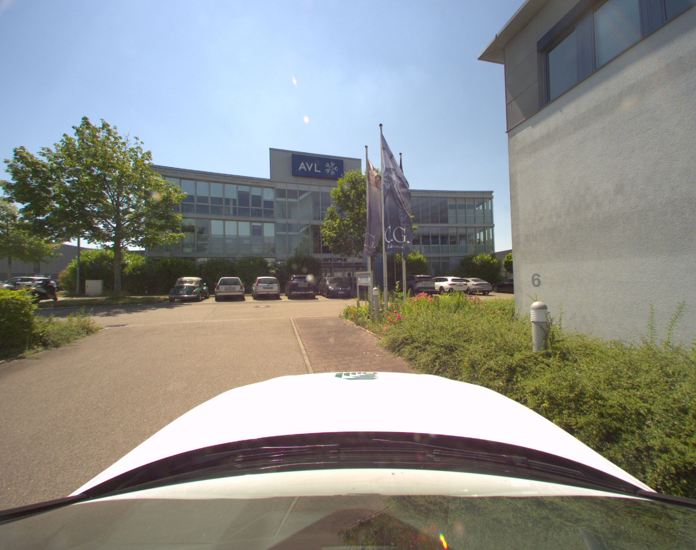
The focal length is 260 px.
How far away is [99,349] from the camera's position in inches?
220

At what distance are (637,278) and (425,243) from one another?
32093 mm

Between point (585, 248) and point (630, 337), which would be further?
point (585, 248)

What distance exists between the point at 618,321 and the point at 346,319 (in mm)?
7158

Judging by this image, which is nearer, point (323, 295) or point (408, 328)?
point (408, 328)

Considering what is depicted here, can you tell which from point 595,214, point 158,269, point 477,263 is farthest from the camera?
point 477,263

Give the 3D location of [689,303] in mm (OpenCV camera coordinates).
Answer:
(6221, 543, 4814)

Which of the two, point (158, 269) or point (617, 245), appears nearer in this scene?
point (617, 245)

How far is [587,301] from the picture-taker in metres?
6.47

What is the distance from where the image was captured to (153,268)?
19.7 m

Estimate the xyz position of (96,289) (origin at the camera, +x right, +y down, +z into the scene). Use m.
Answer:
(-17.38, 1.06, 17.64)

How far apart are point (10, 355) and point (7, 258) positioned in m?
23.7

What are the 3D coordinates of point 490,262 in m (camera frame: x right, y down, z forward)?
(14.56, -1.13, 27.62)

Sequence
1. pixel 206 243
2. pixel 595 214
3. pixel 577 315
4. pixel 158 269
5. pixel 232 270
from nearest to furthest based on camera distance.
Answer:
pixel 595 214
pixel 577 315
pixel 158 269
pixel 232 270
pixel 206 243

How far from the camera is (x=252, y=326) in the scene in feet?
26.0

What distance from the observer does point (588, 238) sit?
6394mm

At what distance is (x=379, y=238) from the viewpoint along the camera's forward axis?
941 cm

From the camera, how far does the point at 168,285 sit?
19911mm

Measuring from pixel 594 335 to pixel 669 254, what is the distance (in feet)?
7.39

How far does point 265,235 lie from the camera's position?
26.7 meters

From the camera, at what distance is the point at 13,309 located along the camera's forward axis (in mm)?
5571

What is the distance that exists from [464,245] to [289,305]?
25475 mm

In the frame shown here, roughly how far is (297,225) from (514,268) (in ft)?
80.7
